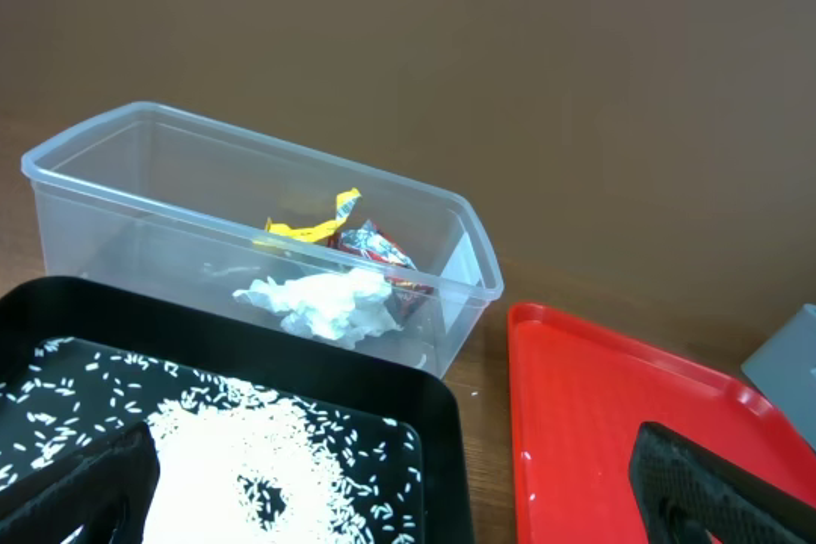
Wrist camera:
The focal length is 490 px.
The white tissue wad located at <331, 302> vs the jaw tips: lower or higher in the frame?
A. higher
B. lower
A
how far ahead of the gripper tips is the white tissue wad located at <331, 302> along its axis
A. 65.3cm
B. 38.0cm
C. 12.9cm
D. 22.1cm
D
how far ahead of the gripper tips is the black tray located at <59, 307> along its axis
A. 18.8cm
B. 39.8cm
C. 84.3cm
A
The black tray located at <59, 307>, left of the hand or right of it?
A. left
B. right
A
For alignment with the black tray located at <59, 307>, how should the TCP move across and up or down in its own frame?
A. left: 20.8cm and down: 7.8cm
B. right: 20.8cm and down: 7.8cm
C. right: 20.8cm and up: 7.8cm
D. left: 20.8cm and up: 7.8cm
A
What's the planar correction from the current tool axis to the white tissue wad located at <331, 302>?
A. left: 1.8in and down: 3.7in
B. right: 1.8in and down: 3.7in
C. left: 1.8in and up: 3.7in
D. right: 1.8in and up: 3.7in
A
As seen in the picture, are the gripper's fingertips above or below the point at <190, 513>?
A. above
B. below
A
